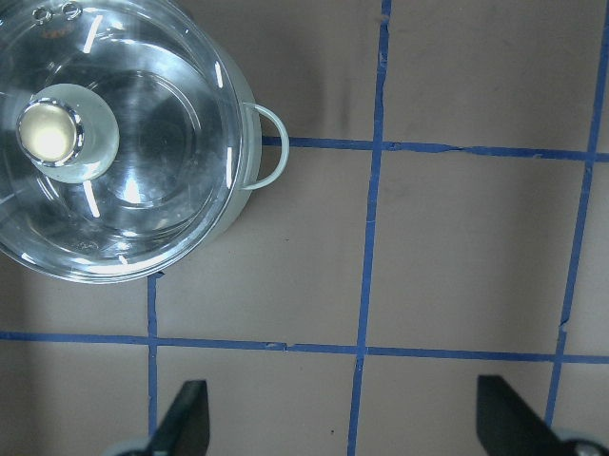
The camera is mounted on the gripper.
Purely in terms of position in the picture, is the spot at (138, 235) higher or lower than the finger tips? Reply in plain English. The spot at (138, 235) is higher in the picture.
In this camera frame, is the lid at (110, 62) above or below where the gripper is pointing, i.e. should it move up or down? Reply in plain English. Going by the hand-eye camera, the hand must shift toward the lid at (110, 62) up.
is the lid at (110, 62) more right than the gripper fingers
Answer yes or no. no
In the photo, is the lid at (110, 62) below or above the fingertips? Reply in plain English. The lid at (110, 62) appears above the fingertips in the photo.
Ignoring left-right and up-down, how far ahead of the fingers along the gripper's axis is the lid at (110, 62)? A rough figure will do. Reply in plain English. Along the gripper's pointing direction, the lid at (110, 62) lies ahead of the fingertips by 226 mm.
